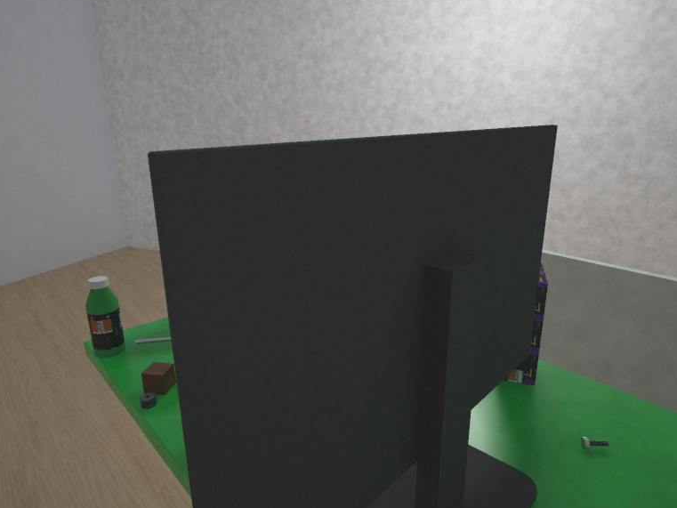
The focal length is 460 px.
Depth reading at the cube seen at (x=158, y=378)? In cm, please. roughly 68.8cm
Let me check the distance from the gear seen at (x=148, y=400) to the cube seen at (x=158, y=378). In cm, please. roughly 3.7cm
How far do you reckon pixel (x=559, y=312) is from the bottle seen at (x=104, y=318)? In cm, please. roughly 92.7cm
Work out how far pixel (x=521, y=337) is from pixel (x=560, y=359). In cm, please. roughly 53.9cm
